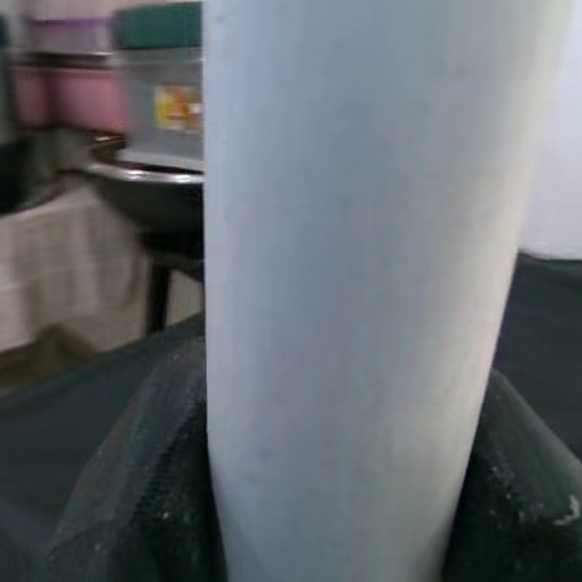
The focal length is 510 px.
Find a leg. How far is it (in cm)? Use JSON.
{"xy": [354, 252], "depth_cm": 5.1}
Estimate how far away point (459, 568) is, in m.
0.067
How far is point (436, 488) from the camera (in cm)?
6.0
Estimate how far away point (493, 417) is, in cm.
6.6
